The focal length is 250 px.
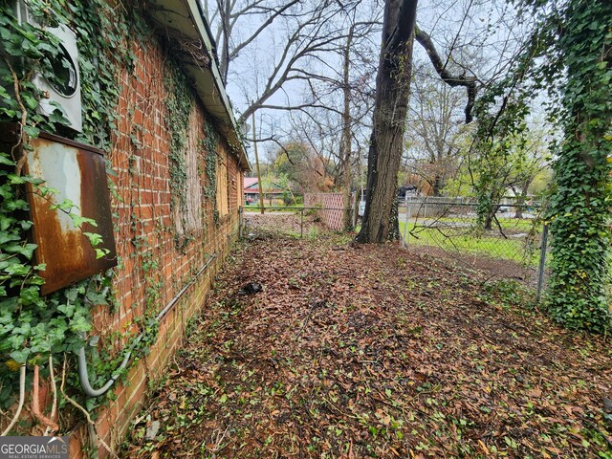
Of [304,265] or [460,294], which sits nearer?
[460,294]

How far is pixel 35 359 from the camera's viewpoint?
0.95 metres

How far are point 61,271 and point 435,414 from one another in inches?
101

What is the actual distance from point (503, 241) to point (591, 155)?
3342mm

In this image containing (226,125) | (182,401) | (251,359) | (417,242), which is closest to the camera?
(182,401)

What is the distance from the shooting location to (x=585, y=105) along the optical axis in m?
2.73

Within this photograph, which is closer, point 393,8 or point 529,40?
point 529,40

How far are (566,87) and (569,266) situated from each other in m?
2.17

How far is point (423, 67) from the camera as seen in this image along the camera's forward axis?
533 centimetres

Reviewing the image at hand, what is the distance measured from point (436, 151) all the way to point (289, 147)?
10.2 metres

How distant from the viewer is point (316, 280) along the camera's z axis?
413 centimetres

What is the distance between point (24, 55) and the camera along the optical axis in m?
0.92

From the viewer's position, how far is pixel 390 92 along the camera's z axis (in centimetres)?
560

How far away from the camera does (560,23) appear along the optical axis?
9.50 feet

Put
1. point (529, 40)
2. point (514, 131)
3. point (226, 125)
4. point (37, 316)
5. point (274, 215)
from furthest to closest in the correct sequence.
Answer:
point (274, 215), point (226, 125), point (514, 131), point (529, 40), point (37, 316)

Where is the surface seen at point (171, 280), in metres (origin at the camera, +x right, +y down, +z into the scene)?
(-1.37, 0.52, 2.51)

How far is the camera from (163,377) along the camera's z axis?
86.4 inches

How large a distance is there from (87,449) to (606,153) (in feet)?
16.6

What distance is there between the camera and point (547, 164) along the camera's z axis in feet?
11.1

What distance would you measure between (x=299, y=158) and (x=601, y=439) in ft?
77.2

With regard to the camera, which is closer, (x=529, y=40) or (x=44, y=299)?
(x=44, y=299)

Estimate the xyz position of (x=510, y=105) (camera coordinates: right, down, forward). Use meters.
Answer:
(2.95, -1.79, 3.56)

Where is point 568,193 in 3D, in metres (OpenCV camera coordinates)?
(3.20, -0.44, 3.00)
